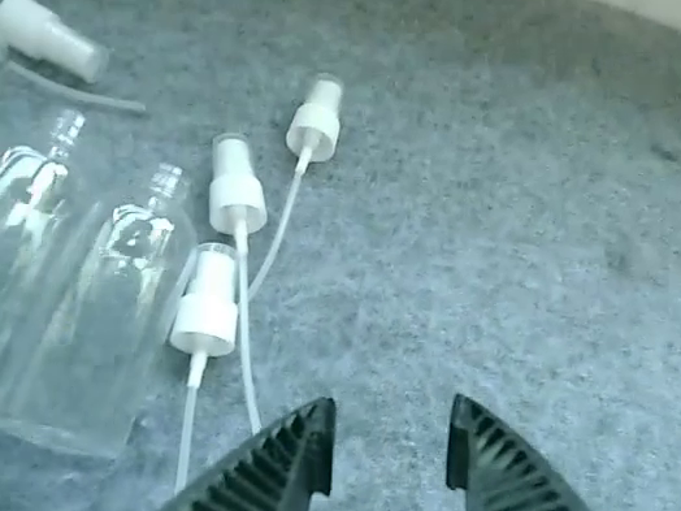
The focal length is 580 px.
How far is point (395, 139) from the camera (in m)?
0.304
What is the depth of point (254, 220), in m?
0.247
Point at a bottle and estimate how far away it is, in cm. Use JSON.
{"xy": [68, 397], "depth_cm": 20.8}
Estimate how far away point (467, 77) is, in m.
0.341
